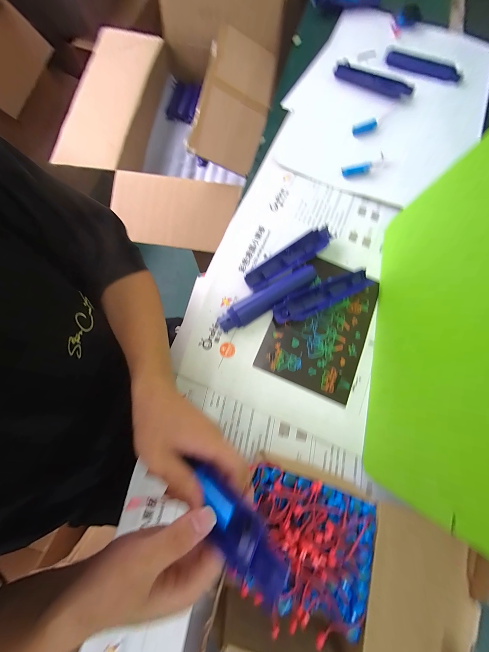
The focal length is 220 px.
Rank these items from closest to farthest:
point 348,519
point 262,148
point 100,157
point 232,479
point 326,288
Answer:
point 232,479 → point 348,519 → point 326,288 → point 262,148 → point 100,157

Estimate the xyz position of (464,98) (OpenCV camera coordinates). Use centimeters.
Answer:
(46.6, -48.2, 47.0)

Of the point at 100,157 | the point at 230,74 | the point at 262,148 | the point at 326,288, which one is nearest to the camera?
the point at 326,288

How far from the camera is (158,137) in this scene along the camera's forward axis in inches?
29.30

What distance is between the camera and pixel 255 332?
13.31 inches

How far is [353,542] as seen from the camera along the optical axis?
231mm

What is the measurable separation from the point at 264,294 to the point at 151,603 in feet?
1.032

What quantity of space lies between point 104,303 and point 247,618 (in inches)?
14.83

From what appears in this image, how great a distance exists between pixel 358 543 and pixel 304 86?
0.790 meters

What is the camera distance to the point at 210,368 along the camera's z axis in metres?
0.320

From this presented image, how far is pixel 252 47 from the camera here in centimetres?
60.9

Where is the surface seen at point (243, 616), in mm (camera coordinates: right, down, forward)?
(-1, 300, 229)

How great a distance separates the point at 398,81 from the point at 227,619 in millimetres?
863

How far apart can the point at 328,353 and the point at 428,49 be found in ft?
2.284

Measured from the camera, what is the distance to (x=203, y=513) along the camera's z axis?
0.541ft

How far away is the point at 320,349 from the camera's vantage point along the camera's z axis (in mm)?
336

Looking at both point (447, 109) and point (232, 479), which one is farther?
point (447, 109)

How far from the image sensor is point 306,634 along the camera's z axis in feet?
0.760

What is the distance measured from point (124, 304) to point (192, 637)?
0.390 meters

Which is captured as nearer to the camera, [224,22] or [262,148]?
[262,148]

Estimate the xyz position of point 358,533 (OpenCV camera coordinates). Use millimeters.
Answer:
(120, 218, 233)

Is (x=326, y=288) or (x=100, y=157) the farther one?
(x=100, y=157)

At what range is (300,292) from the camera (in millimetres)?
343
